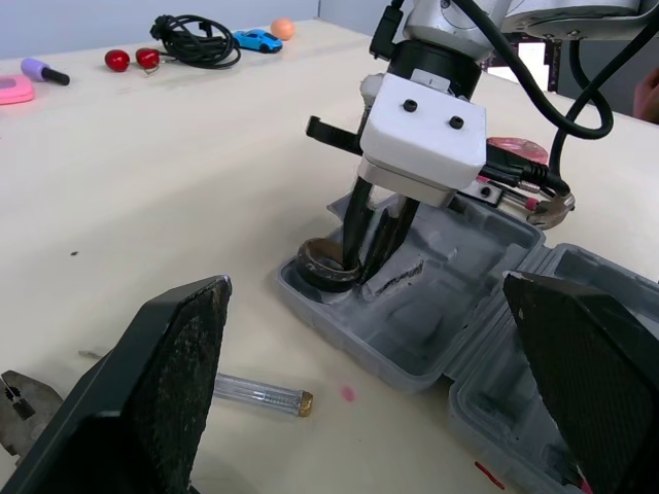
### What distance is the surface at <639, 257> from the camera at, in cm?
~33.9 centimeters

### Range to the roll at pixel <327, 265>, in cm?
~25.3 centimeters

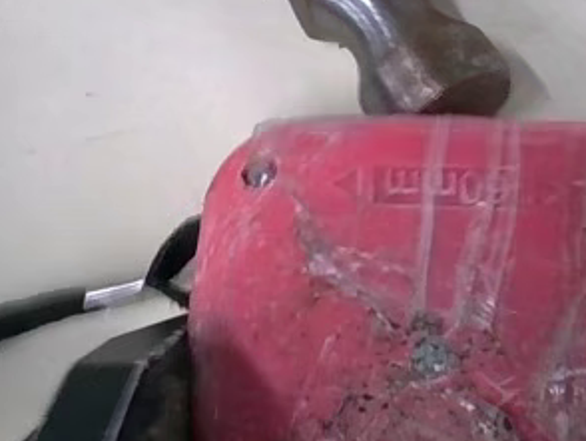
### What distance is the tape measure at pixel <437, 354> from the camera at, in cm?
~8.2 centimeters

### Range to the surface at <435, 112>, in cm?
~10.9 centimeters

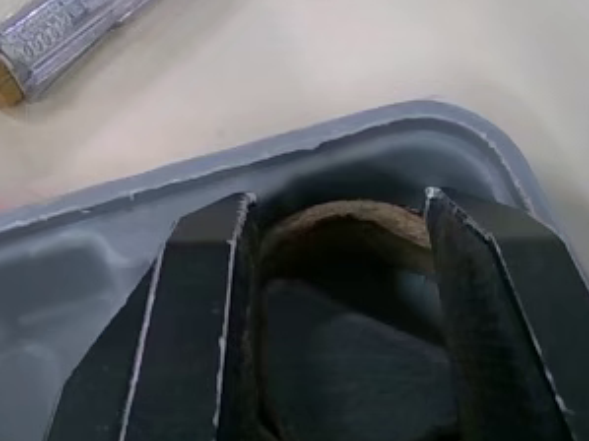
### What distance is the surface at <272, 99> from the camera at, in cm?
~13.9 centimeters

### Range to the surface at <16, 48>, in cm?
~13.4 centimeters

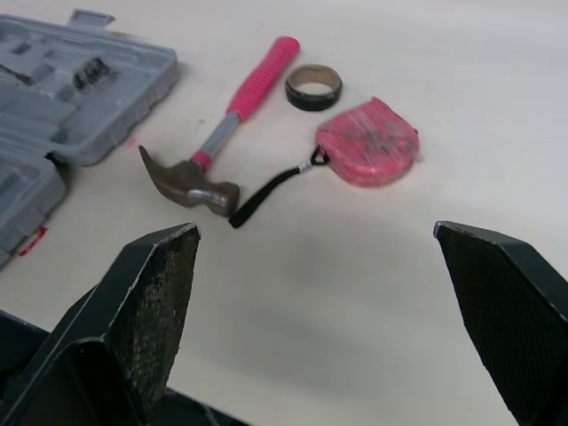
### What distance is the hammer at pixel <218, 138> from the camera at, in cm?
~23.7 centimeters

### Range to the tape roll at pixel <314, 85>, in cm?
~27.9 centimeters

